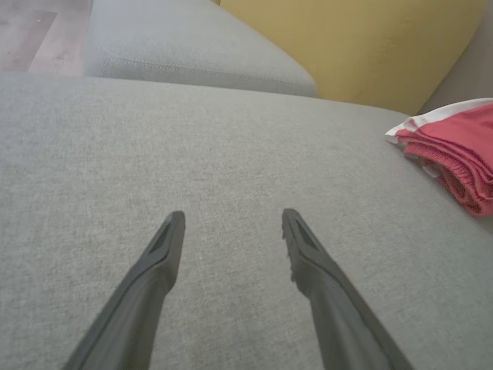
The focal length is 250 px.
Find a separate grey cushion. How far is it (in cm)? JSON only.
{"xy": [176, 41], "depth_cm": 52.4}
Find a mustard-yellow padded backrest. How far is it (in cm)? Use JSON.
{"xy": [377, 48], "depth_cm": 57.1}
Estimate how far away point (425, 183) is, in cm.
26.9
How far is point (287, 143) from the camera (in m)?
0.25
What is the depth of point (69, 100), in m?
0.22
